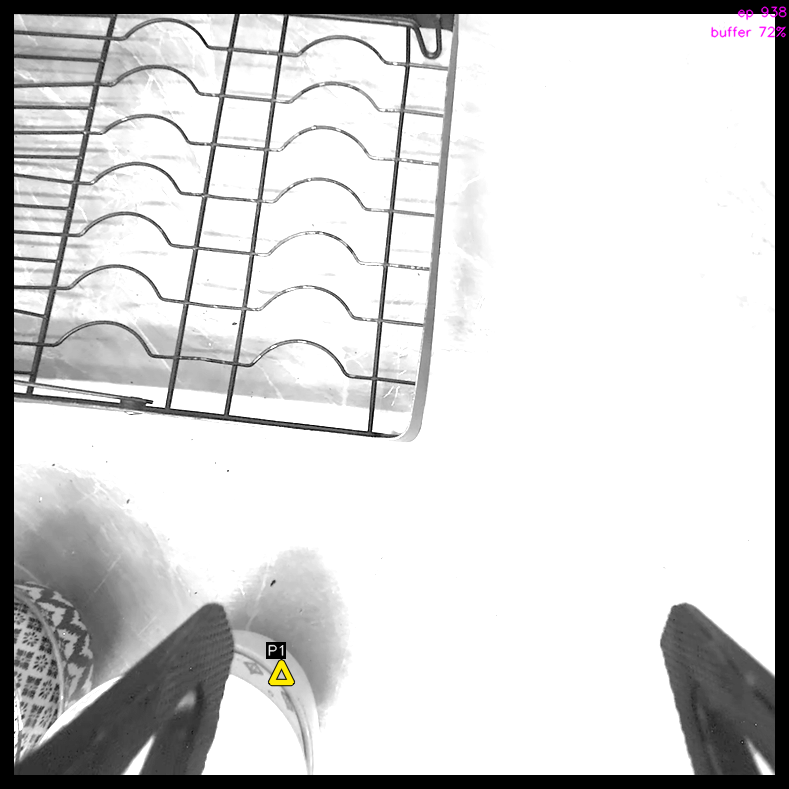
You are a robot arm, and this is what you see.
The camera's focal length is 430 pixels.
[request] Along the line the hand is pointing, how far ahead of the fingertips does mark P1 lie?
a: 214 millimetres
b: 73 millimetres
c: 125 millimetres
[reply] b
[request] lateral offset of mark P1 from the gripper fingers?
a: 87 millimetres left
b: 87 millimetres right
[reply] a
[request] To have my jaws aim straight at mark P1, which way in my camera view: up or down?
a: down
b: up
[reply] a
